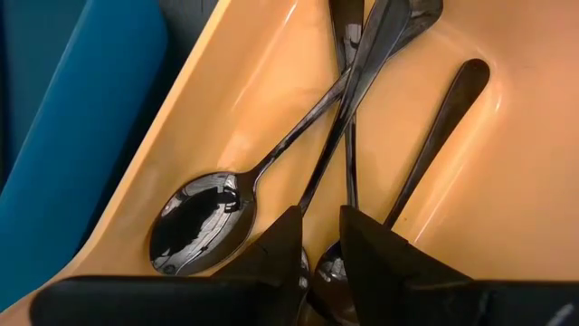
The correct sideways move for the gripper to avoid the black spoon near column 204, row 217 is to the right.
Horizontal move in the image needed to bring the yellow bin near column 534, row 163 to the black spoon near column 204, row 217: left.
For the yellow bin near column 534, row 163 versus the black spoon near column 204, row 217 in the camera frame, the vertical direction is up.
